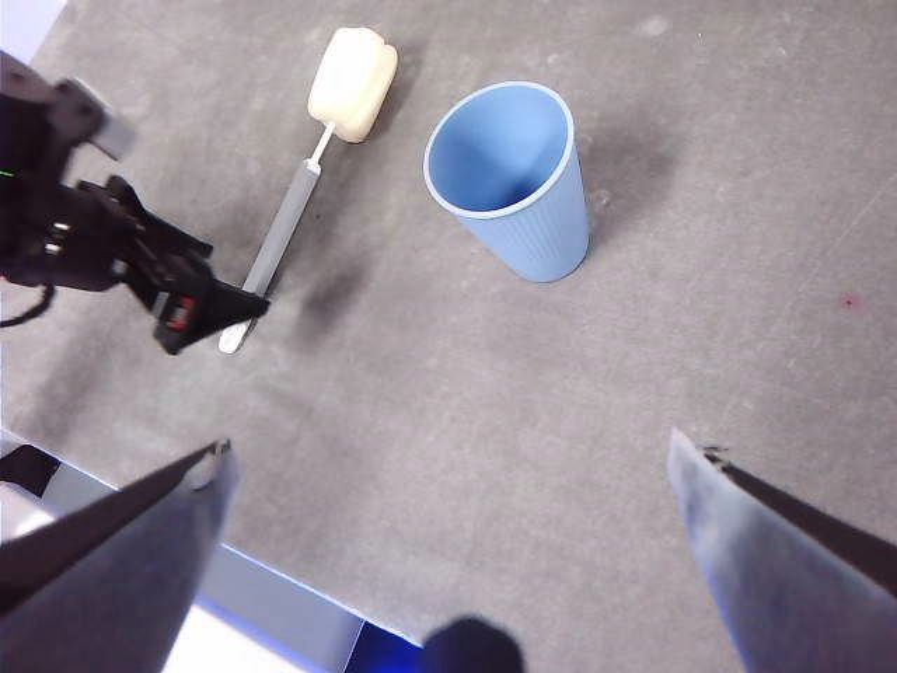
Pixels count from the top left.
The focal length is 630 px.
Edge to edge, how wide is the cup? Around 7.8 centimetres.
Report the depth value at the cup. Around 40.8 centimetres.
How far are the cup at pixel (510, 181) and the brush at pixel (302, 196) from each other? Around 18.6 centimetres.
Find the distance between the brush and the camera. Around 50.4 centimetres.
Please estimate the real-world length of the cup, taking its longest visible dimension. Around 11.4 centimetres.
